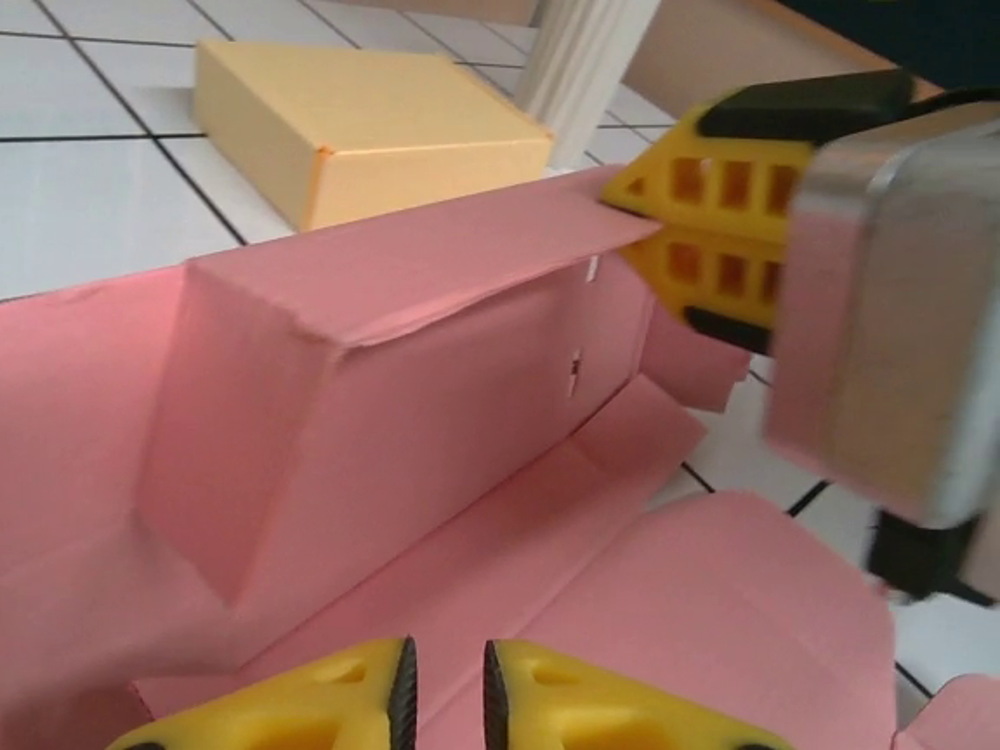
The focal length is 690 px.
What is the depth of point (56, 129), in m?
0.30
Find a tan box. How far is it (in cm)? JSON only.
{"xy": [342, 134], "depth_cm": 28.7}
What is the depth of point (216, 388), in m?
0.11
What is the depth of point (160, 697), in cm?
14.8
